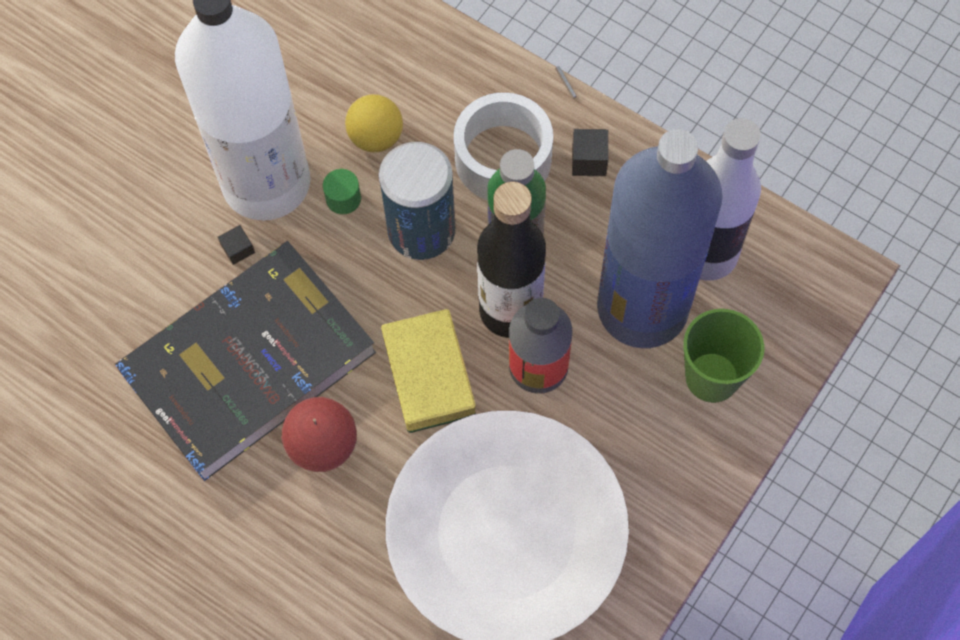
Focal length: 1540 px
Range to the ball at pixel (374, 123)? No need to be exact. Answer: 1.5m
Say the depth of pixel (534, 536). No need to be exact. Answer: 1.4m
Could you estimate how far pixel (235, 165) is from the camera? No need to be exact. Answer: 1.4m
